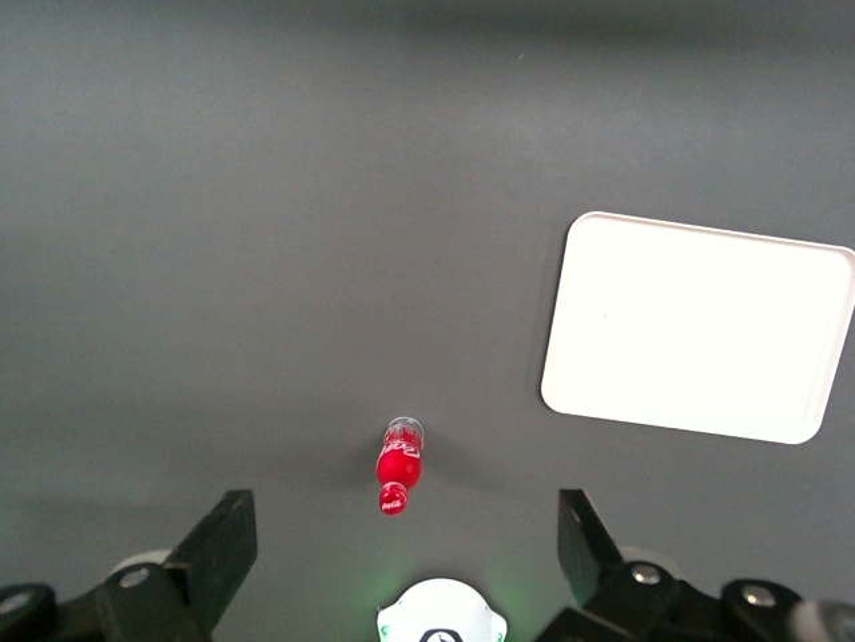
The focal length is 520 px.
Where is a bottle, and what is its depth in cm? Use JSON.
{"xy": [398, 462], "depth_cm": 57.5}
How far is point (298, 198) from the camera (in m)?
0.65
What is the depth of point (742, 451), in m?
0.70
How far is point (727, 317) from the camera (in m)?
0.66
